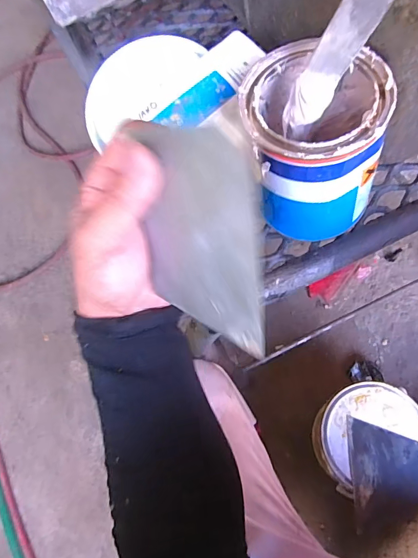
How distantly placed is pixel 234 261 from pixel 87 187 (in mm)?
99

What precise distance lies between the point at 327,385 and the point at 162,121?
62.3 cm

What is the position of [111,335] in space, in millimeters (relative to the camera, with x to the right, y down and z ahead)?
(-62, 36, 267)

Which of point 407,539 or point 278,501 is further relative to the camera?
point 407,539

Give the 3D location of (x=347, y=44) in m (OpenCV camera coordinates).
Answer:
(0.085, -0.144, 0.234)

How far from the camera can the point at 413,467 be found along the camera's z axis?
53.7 centimetres

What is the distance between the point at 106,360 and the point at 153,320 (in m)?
0.039

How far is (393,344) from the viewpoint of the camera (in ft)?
2.479

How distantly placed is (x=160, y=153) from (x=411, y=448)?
55.7cm

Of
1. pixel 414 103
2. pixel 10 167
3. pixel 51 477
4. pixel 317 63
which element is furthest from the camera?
pixel 10 167

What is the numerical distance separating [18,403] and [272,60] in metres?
0.823

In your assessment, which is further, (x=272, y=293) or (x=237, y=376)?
(x=237, y=376)

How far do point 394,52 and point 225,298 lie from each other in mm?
209

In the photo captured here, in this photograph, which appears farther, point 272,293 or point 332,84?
point 272,293

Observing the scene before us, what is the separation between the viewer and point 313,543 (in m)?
0.395

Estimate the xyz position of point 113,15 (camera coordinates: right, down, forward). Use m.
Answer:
(-0.117, -0.333, 0.511)

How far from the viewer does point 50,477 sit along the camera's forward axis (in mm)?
804

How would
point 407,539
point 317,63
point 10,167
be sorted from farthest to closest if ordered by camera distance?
1. point 10,167
2. point 407,539
3. point 317,63

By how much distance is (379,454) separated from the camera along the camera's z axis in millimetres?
552

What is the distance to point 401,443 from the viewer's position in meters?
0.551

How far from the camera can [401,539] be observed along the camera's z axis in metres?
0.654

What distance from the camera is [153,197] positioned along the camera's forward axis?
21.3cm

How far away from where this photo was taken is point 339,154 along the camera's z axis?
0.800 feet
